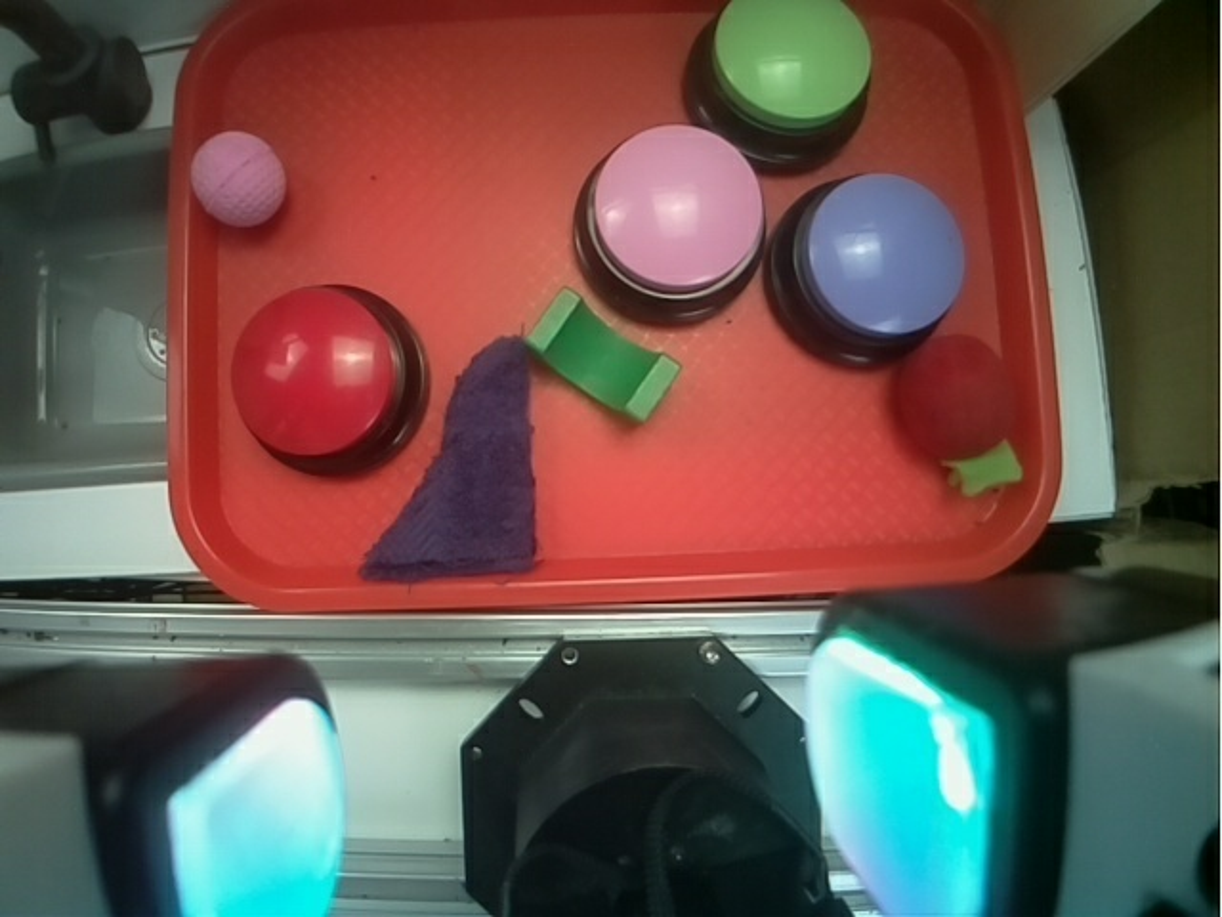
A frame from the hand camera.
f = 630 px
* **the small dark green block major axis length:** 60 mm
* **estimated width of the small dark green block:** 31 mm
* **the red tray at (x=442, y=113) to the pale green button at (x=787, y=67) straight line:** 159 mm
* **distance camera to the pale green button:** 266 mm
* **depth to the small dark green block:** 279 mm
